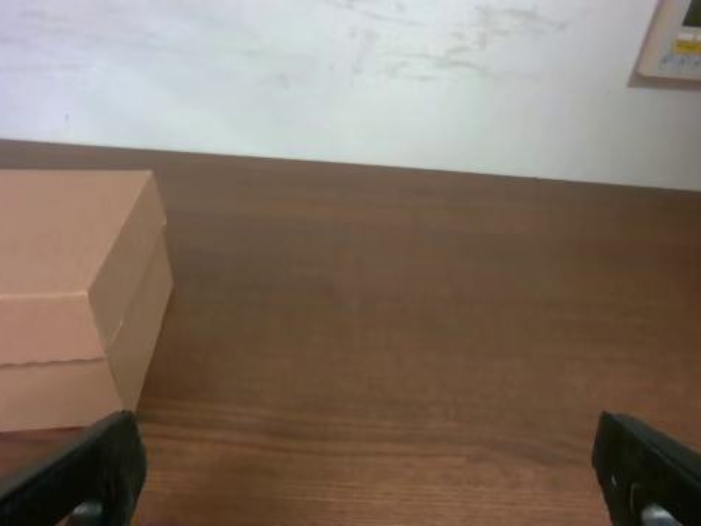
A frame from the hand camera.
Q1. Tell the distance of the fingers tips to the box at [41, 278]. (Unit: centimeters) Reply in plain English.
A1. From the end effector fingertips to the box at [41, 278] it is 20.1 cm.

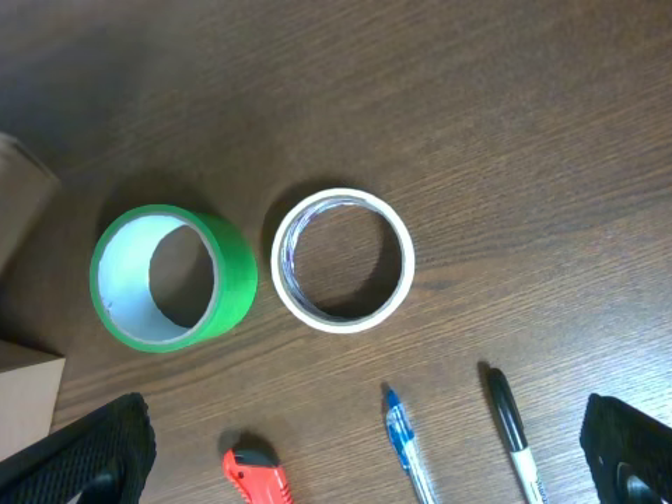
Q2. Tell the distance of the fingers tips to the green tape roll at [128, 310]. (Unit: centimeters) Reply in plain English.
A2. From the end effector fingertips to the green tape roll at [128, 310] it is 25.5 cm.

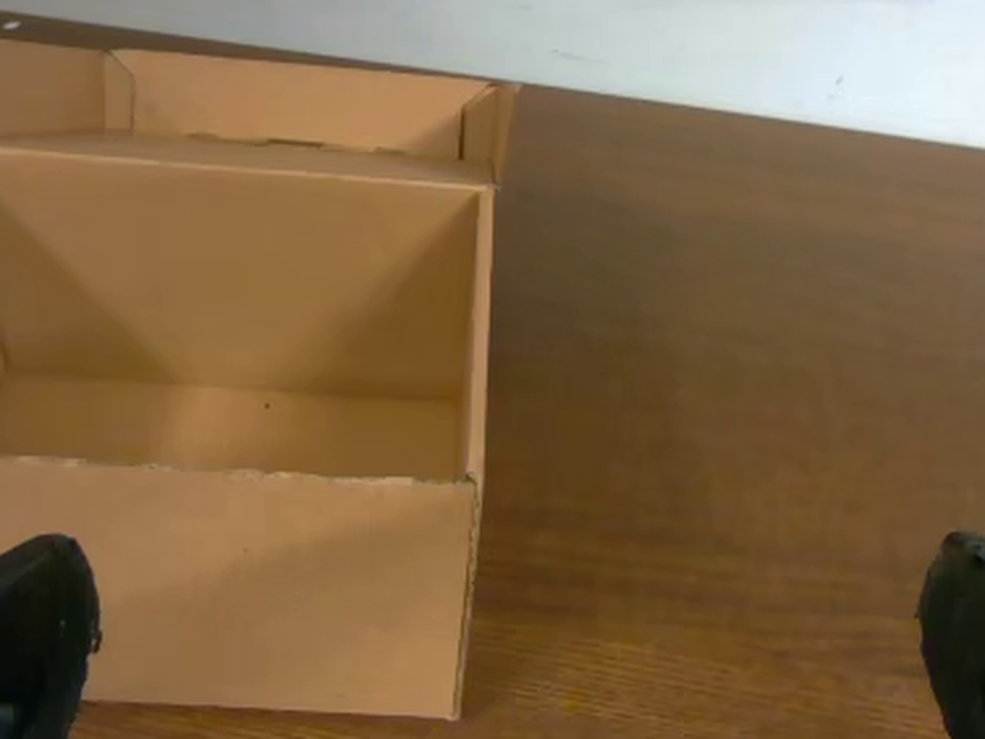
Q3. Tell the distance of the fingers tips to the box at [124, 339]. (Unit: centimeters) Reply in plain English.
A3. From the end effector fingertips to the box at [124, 339] it is 27.7 cm.

